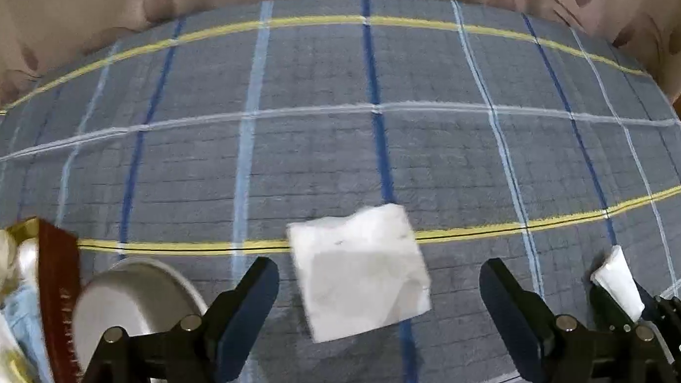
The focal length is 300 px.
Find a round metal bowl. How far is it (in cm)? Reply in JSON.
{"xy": [143, 296], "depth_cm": 12.6}
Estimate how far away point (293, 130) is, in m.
0.224
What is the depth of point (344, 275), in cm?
15.7
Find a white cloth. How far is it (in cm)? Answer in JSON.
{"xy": [359, 265], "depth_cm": 16.1}
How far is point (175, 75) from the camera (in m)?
0.236
